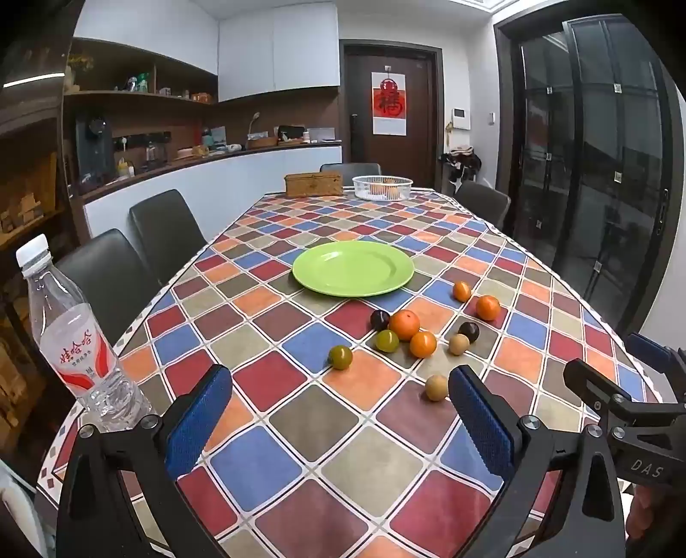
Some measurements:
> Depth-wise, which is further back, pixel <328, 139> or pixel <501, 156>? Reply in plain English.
Pixel <328, 139> is the more distant one.
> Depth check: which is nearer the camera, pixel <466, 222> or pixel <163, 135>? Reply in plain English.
Pixel <466, 222> is nearer.
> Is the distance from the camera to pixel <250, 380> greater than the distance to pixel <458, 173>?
no
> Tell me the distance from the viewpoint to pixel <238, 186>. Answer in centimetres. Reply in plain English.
Maybe 200 centimetres.
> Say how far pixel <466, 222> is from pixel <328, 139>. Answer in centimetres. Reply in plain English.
The distance is about 178 centimetres.
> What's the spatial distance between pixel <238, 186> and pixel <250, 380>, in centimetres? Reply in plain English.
Looks like 213 centimetres.
